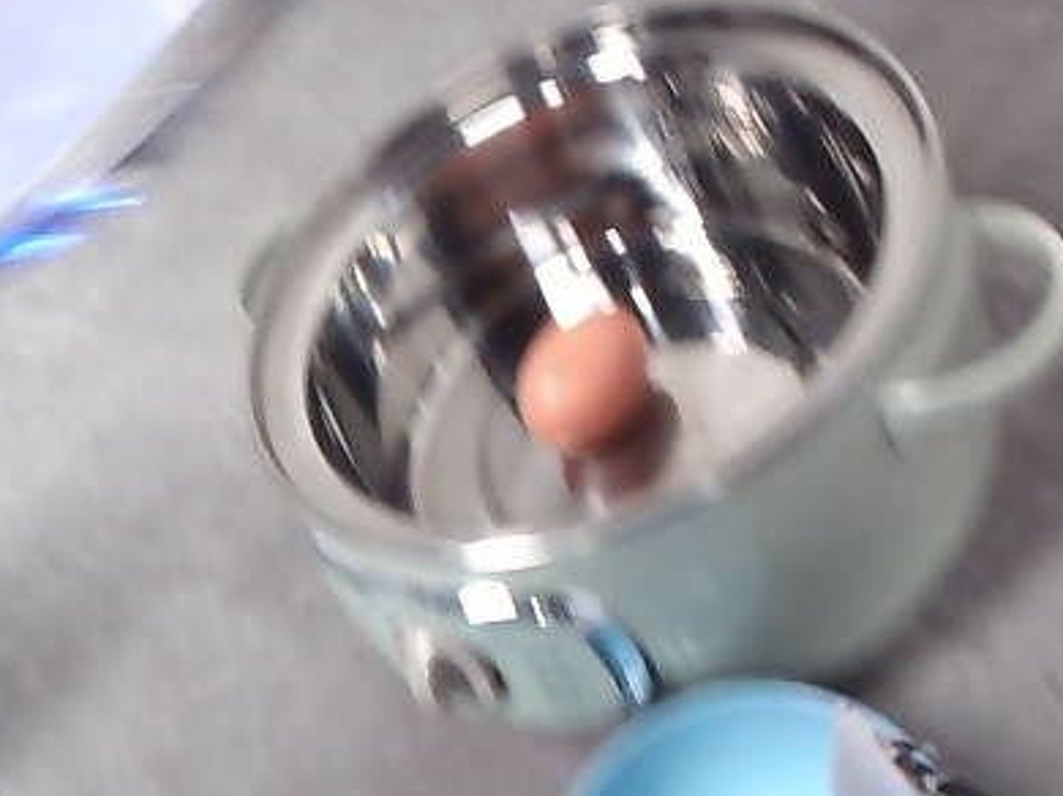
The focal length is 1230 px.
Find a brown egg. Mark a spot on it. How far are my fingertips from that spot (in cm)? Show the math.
Where the fingertips would meet: pixel (424, 762), depth ≈ 13.4 cm
Brown egg: pixel (581, 377), depth ≈ 44.0 cm
Ahead = object depth - fingertip depth = 44.0 - 13.4 = 30.6 cm
Right of the fingertips ≈ 5.6 cm
Down from the fingertips ≈ -7.9 cm
Total distance = √(ahead² + right² + down²) = √(30.6² + 5.6² + (-7.9)²) = 32.1 cm
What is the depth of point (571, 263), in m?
0.495
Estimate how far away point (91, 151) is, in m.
0.891
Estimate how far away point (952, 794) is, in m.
0.115
